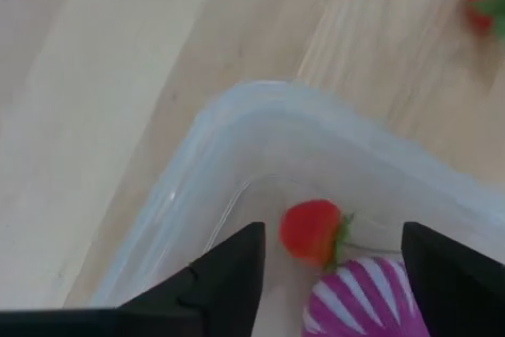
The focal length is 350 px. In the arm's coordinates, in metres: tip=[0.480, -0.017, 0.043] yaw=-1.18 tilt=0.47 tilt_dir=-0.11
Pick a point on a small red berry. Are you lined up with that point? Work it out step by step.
Small red berry: at (312, 230)
Going straight down, the gripper lands at: (309, 231)
Gap right in the picture ≈ 0.002 m
Gap up in the picture ≈ 0.000 m
Picture right, in the arm's axes = (cos(yaw), sin(yaw)) = (cos(-1.18), sin(-1.18)) = (0.381, -0.925)
Picture up, in the arm's axes = (-sin(yaw), cos(yaw)) = (0.925, 0.381)
Move = gap right × picture right + gap up × picture up = 0.002 × (0.381, -0.925) + 0.000 × (0.925, 0.381) = (0.001, -0.002) m
Target = tip + move = (0.480, -0.017) + (0.001, -0.002) = (0.481, -0.019) m
Distance to move = √(0.001² + (-0.002)²) = 0.002 m
Lined up (within 0.02 m)? 0.002 < 0.02, so yes
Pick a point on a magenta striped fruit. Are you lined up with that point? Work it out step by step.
Magenta striped fruit: at (372, 309)
Going straight down, the gripper lands at: (309, 231)
Gap right in the picture ≈ 0.015 m
Gap up in the picture ≈ -0.026 m
Picture right, in the arm's axes = (cos(yaw), sin(yaw)) = (cos(-1.18), sin(-1.18)) = (0.381, -0.925)
Picture up, in the arm's axes = (-sin(yaw), cos(yaw)) = (0.925, 0.381)
Move = gap right × picture right + gap up × picture up = 0.015 × (0.381, -0.925) + (-0.026) × (0.925, 0.381) = (-0.018, -0.024) m
Target = tip + move = (0.480, -0.017) + (-0.018, -0.024) = (0.462, -0.041) m
Distance to move = √((-0.018)² + (-0.024)²) = 0.030 m
Lined up (within 0.02 m)? 0.030 ≥ 0.02, so no
